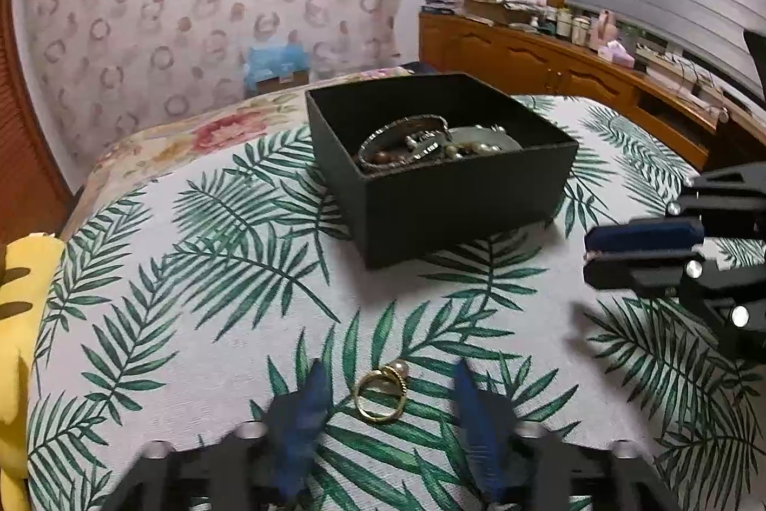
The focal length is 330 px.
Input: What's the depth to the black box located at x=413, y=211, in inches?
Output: roughly 6 in
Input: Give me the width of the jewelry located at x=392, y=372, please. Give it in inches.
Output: roughly 1 in
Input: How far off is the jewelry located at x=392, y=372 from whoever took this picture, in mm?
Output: roughly 130 mm
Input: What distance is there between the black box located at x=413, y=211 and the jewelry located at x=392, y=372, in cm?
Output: roughly 7 cm
